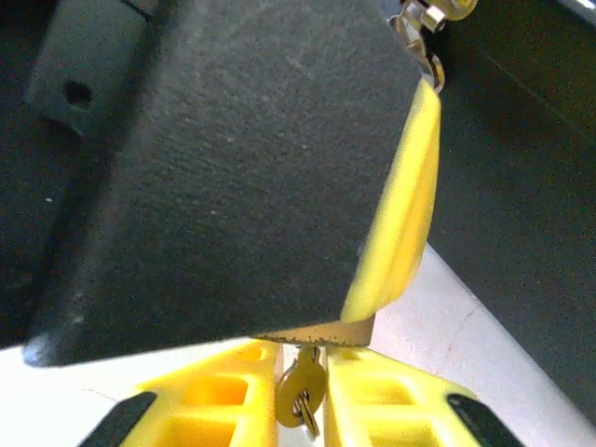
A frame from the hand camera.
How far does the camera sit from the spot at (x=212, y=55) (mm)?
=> Around 37 millimeters.
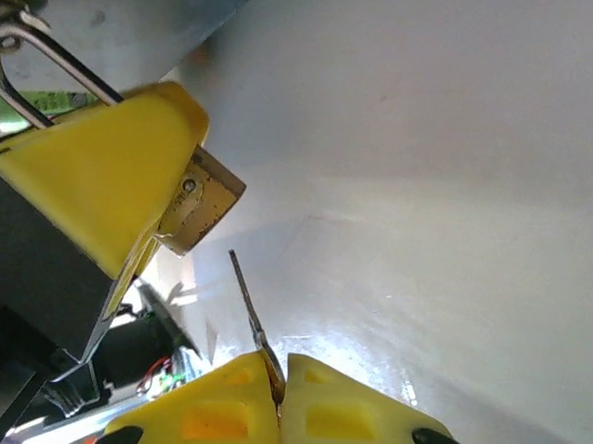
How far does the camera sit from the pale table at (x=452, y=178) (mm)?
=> Around 95 millimeters.
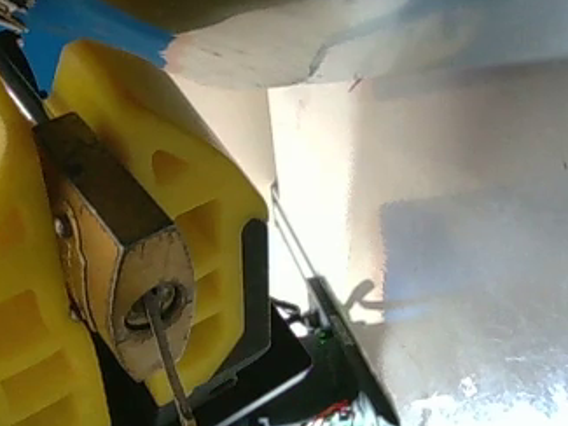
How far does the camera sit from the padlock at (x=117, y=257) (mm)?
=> Around 77 millimeters.
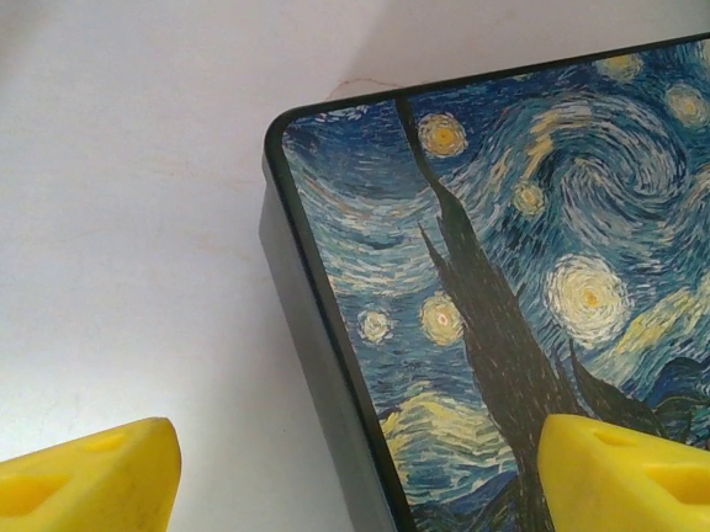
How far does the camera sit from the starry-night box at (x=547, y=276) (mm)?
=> Around 167 millimeters.
